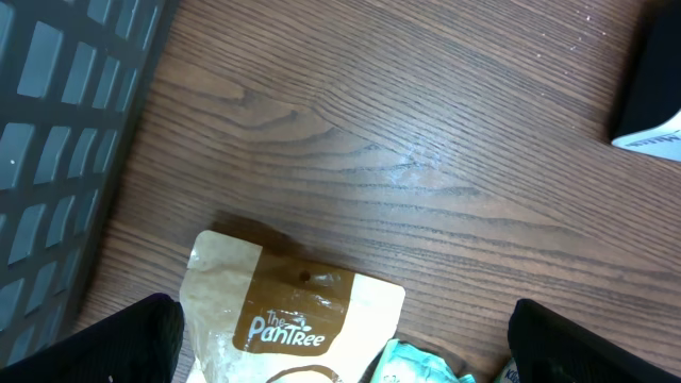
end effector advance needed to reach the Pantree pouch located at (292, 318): 0.097 metres.
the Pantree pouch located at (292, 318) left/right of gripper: Left.
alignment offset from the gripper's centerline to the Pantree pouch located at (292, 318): Left by 0.032 metres, down by 0.103 metres.
